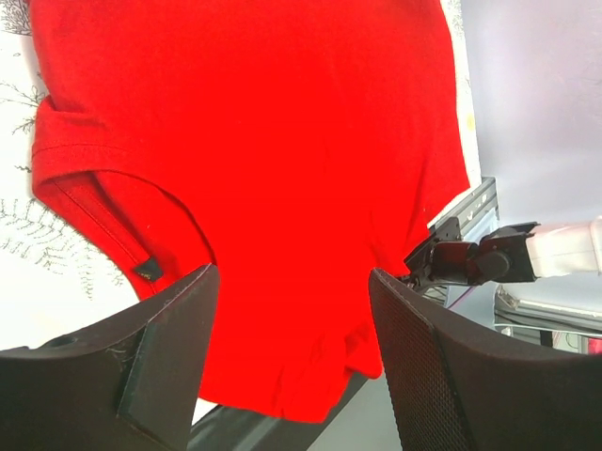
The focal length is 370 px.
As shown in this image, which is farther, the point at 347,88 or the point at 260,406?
the point at 347,88

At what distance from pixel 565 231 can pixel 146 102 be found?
0.46m

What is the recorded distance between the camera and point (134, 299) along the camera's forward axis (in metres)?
0.27

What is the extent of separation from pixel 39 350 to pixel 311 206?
0.33 meters

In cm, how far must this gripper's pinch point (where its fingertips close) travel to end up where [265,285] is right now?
20.0

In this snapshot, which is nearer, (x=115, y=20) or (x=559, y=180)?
(x=115, y=20)

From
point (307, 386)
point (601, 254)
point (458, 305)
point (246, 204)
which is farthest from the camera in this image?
point (458, 305)

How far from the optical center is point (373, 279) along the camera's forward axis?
0.13 m

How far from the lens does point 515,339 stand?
7.8 centimetres

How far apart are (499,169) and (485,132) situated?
0.08 m

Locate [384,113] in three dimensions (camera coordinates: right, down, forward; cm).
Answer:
(11.5, -14.7, 46.6)

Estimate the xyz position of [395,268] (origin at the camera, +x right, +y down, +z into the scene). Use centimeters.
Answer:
(13.2, 5.1, 47.6)

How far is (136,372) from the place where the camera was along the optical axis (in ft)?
0.25

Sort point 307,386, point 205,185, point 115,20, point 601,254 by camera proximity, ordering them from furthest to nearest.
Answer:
1. point 601,254
2. point 307,386
3. point 205,185
4. point 115,20

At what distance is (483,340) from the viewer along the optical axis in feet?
0.24

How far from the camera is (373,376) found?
0.43 metres

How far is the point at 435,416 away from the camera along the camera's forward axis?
75mm

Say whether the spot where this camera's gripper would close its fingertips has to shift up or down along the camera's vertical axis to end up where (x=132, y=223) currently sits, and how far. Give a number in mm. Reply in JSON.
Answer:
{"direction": "up", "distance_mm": 22}

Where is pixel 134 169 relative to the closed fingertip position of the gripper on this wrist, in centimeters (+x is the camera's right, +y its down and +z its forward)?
(-11.0, -5.9, 10.7)

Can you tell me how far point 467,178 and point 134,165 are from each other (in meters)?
0.57

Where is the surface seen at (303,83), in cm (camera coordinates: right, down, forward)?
(1.0, -14.6, 36.7)

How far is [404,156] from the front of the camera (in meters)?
0.50

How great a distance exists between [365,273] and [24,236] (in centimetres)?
33.9

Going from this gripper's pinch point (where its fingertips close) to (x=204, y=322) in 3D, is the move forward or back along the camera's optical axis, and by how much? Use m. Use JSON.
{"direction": "back", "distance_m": 0.022}

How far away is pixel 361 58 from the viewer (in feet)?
1.42

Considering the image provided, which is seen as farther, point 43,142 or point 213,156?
point 213,156

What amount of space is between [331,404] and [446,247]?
0.29 m
